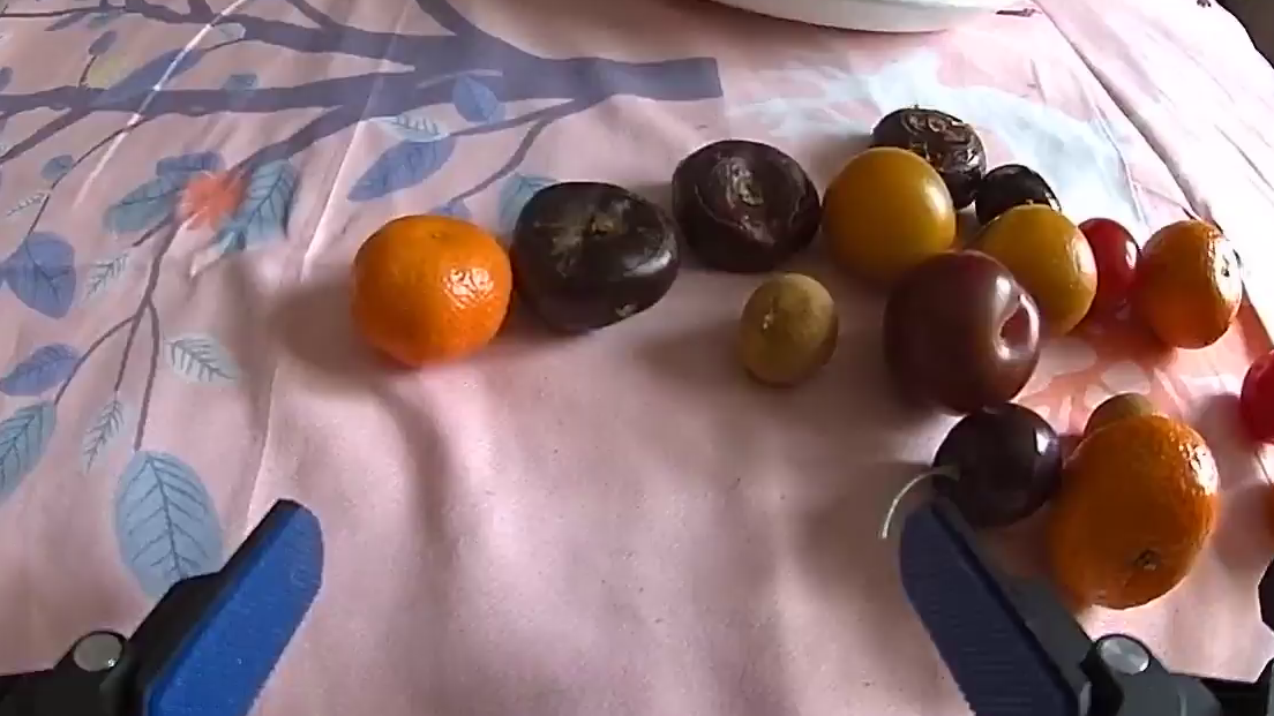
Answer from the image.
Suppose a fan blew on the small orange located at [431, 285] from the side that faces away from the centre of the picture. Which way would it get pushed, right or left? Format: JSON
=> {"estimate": "right"}
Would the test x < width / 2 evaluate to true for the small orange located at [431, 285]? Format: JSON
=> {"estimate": "yes"}
